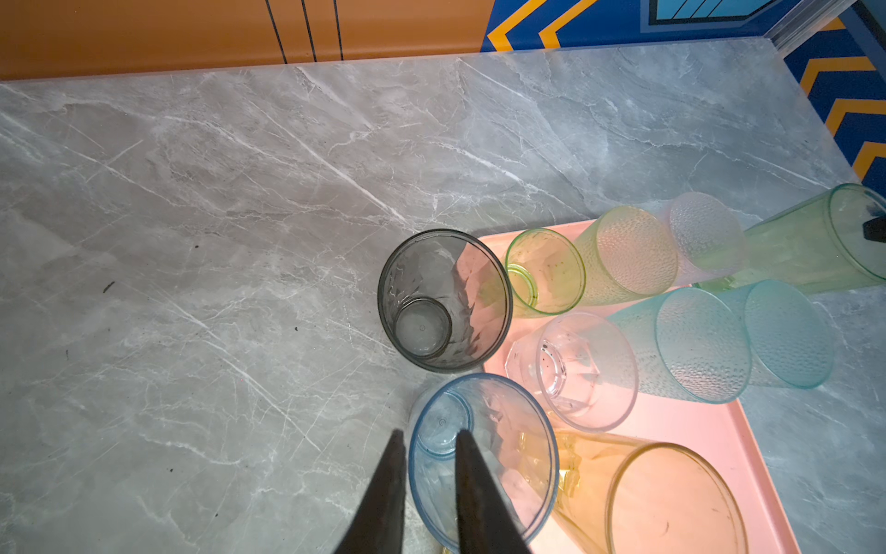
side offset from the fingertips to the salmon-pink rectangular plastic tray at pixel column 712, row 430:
11.7 in to the right.
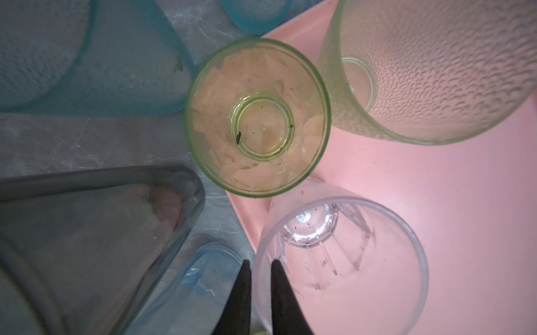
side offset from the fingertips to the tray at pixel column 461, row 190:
7.0 in to the right.
